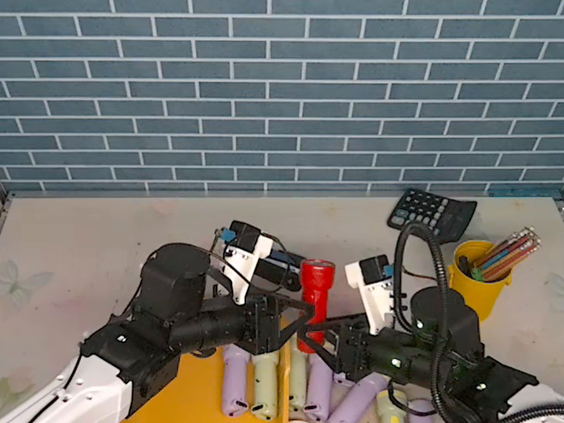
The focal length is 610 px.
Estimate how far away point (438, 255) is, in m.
0.59
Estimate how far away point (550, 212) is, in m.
1.24
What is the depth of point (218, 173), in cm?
125.1
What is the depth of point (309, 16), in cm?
98.8
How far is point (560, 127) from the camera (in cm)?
115.2
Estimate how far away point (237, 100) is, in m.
1.11
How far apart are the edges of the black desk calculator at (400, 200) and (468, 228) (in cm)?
14.3
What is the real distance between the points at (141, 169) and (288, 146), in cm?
30.5
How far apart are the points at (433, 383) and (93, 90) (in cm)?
78.9
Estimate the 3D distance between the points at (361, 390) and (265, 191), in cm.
51.1
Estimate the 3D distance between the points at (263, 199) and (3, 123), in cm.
52.5
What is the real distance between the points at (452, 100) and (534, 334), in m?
0.44
